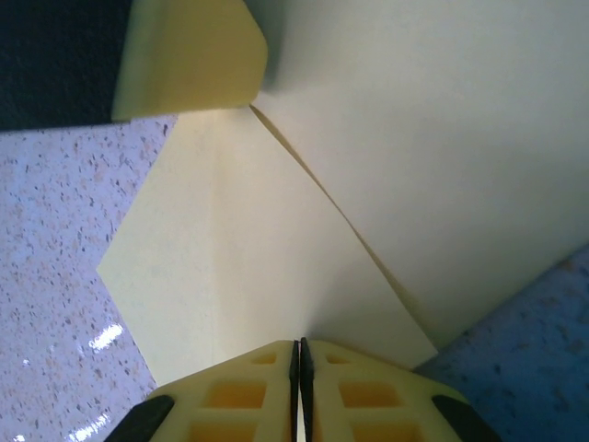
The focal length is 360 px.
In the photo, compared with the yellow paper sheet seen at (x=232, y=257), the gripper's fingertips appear lower.
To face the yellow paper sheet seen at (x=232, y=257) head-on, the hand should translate 0.8 inches left and 0.6 inches up.
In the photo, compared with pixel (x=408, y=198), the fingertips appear lower.
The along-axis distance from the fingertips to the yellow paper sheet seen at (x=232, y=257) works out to 0.9 inches.
